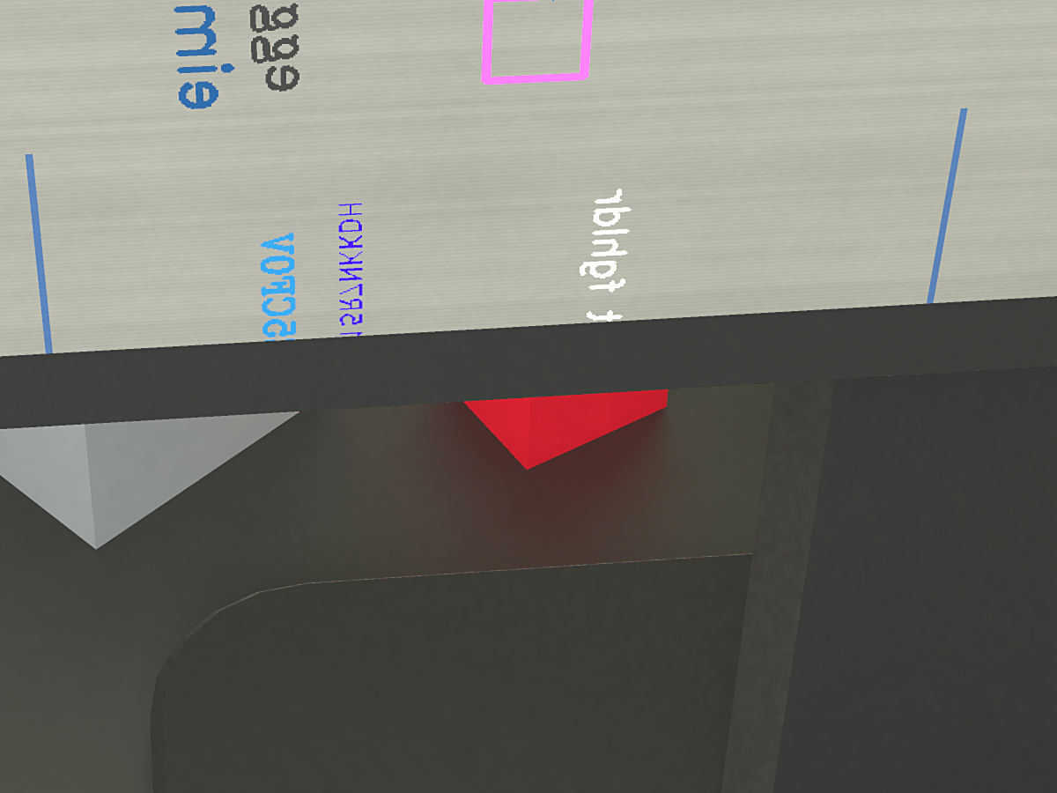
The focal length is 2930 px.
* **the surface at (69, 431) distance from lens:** 46.6 cm
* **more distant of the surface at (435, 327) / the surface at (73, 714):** the surface at (73, 714)
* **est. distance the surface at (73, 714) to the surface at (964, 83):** 21.2 cm
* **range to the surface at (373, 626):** 45.8 cm
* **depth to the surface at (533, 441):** 49.4 cm
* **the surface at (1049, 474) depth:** 35.3 cm
